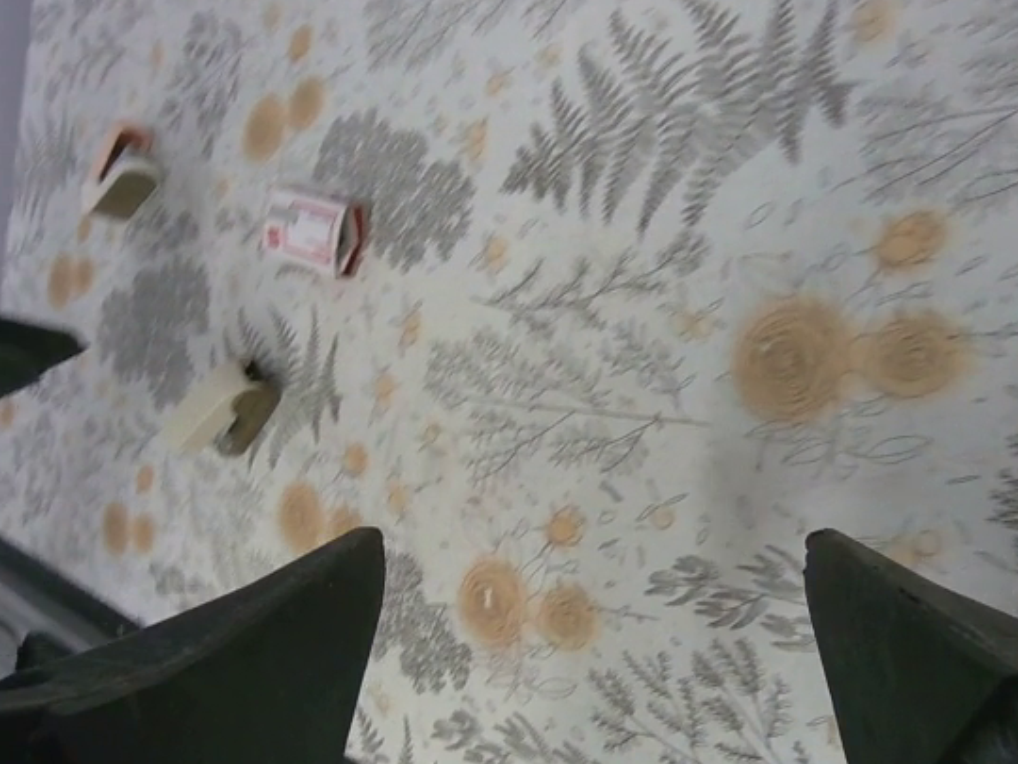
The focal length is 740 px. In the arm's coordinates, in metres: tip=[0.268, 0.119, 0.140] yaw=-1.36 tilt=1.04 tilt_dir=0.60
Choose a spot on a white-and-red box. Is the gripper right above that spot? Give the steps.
White-and-red box: at (315, 231)
Spot straight below the gripper: (805, 520)
Gap right in the image ≈ -0.251 m
Gap up in the image ≈ 0.149 m
Image right, in the arm's axes = (cos(yaw), sin(yaw)) = (cos(-1.36), sin(-1.36)) = (0.209, -0.978)
Image up, in the arm's axes = (-sin(yaw), cos(yaw)) = (0.978, 0.209)
Move = gap right × image right + gap up × image up = -0.251 × (0.209, -0.978) + 0.149 × (0.978, 0.209) = (0.093, 0.277) m
New position = tip + move = (0.268, 0.119) + (0.093, 0.277) = (0.361, 0.396) m
Distance to move = √(0.093² + 0.277²) = 0.292 m
Lined up (within 0.02 m)? 0.292 ≥ 0.02, so no
